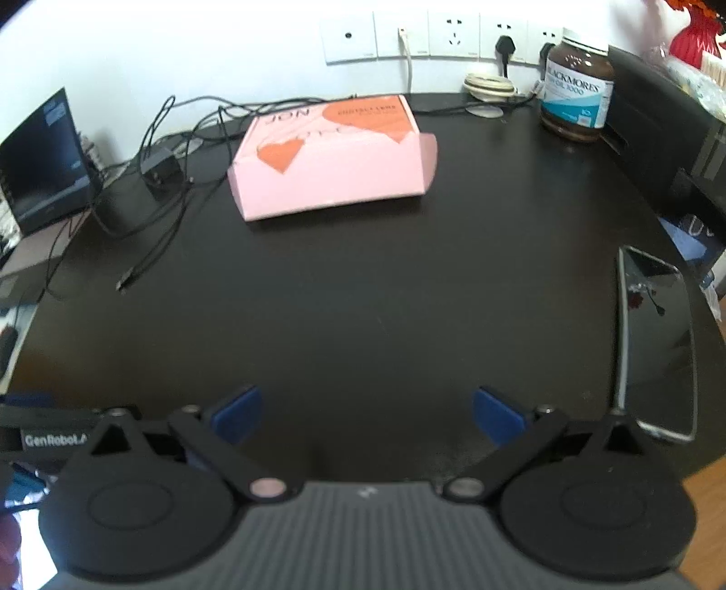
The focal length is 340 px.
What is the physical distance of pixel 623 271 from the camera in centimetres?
22.0

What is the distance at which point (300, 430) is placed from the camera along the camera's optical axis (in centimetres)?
19.1

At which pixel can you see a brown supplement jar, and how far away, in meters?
[576, 91], 0.294 meters

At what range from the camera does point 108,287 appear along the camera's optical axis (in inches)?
11.36

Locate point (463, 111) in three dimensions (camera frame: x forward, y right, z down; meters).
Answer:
(0.415, 0.142, -0.293)

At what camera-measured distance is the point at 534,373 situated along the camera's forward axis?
0.637ft

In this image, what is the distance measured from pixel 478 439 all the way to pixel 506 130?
0.392 m

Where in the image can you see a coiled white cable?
[490,84]

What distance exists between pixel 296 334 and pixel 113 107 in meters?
0.674

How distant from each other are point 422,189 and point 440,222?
3.6 centimetres

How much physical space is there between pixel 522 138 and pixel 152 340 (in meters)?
0.472

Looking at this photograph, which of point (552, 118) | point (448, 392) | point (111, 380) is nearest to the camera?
point (448, 392)

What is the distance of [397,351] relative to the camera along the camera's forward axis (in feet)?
0.703

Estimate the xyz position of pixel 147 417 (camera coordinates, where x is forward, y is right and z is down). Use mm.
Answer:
(202, -162, 78)

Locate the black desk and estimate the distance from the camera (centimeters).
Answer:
(363,309), 23.6 centimeters

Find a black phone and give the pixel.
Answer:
(655,341)

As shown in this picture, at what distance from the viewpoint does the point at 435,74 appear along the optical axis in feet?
1.479

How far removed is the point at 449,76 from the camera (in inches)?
17.80

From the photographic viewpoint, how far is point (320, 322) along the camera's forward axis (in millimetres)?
234

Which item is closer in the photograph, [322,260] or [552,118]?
[322,260]
